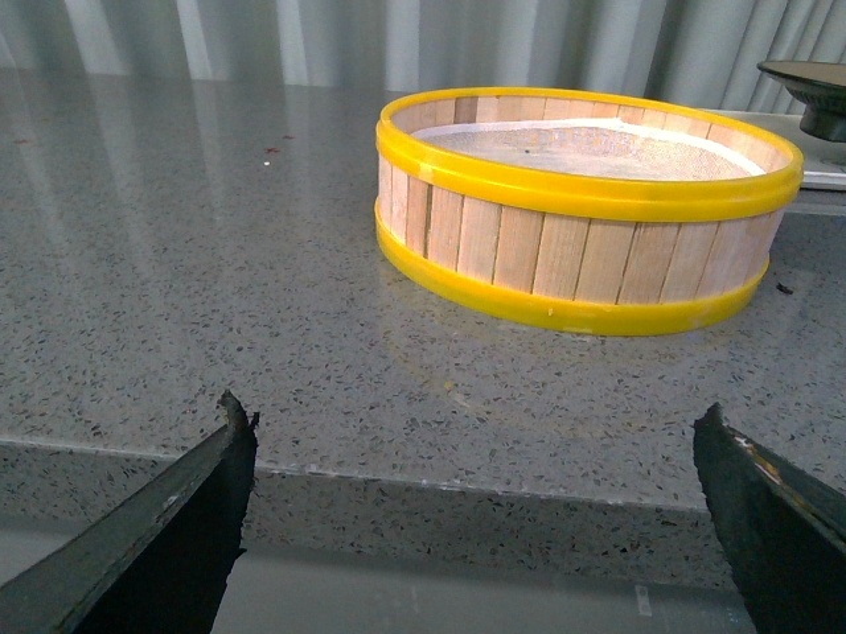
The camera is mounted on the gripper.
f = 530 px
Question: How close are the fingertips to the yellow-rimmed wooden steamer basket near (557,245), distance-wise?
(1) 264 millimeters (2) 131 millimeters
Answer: 2

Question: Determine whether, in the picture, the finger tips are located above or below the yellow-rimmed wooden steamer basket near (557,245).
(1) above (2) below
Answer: 2

